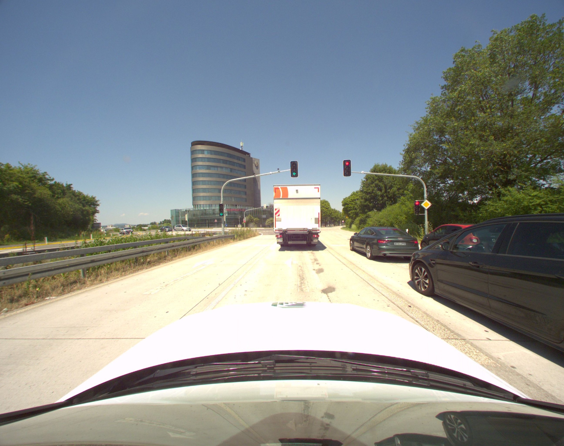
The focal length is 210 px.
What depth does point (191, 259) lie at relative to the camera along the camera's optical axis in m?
9.34

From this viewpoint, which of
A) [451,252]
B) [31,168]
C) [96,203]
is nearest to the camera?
[451,252]

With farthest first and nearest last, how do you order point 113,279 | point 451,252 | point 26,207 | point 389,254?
point 26,207 > point 389,254 > point 113,279 > point 451,252

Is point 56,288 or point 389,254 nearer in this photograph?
point 56,288

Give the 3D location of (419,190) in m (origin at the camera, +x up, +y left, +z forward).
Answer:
(3.23, -14.02, 22.14)

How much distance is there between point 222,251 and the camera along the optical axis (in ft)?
39.4

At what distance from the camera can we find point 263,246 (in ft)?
47.8

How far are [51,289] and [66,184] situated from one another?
5579cm

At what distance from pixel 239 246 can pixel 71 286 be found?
9526 mm

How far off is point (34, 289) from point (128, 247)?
2.82 meters

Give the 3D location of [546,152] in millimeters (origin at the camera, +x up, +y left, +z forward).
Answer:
(4694, -17838, 14468)

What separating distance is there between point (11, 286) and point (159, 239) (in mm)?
6111

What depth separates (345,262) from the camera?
829 centimetres

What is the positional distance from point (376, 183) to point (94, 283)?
142 feet

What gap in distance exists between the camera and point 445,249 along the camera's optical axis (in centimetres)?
383

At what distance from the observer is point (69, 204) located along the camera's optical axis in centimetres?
3261

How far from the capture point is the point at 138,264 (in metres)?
7.78

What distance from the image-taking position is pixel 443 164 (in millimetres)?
18822

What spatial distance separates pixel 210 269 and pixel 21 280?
4049 millimetres

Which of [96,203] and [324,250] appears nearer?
[324,250]

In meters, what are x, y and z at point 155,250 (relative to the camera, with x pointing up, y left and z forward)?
(-1.17, 5.40, 8.73)

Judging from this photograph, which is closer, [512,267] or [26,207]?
[512,267]

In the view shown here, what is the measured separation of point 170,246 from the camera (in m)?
9.92
